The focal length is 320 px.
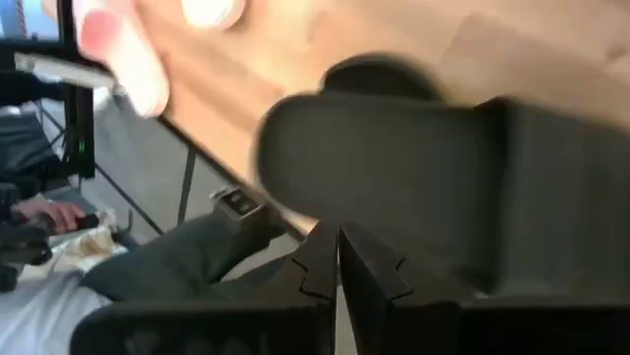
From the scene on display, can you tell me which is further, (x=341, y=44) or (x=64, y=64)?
(x=64, y=64)

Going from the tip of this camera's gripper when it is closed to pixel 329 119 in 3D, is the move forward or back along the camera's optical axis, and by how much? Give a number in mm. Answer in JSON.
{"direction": "forward", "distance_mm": 102}

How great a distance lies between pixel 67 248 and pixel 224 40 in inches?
98.90

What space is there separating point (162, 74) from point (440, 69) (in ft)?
1.22

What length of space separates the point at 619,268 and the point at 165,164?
7.050ft

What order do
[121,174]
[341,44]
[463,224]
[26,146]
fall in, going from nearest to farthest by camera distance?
1. [463,224]
2. [341,44]
3. [26,146]
4. [121,174]

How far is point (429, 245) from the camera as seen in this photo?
0.707 ft

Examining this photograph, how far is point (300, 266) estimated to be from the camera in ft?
0.23

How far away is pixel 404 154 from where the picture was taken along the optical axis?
0.22 metres

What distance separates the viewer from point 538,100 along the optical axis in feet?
0.75

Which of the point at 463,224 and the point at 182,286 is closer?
the point at 463,224

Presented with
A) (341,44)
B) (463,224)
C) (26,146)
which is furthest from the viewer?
(26,146)

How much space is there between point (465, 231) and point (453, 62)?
132 mm

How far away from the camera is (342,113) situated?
21.2 cm

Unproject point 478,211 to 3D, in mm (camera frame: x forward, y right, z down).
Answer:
(218, 113, 24)

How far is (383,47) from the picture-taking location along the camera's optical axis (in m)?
0.28

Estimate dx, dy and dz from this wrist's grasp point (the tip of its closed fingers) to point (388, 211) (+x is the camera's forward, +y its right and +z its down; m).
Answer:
(0.104, 0.039, 0.005)

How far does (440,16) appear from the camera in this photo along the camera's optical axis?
248 millimetres

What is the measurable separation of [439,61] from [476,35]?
0.03m

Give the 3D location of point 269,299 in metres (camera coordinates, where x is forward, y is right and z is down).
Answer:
(0.056, -0.008, 0.022)

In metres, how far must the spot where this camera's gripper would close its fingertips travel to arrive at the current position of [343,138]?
0.11

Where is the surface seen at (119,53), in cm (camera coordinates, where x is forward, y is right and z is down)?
(46.0, -28.1, -17.8)

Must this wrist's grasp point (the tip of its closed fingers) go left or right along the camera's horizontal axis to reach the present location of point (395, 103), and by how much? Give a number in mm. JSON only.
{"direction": "right", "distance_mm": 45}

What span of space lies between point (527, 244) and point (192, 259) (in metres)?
0.70

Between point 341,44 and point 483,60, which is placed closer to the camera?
point 483,60

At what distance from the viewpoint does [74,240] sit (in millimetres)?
2276

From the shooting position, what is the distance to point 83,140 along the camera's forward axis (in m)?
0.64
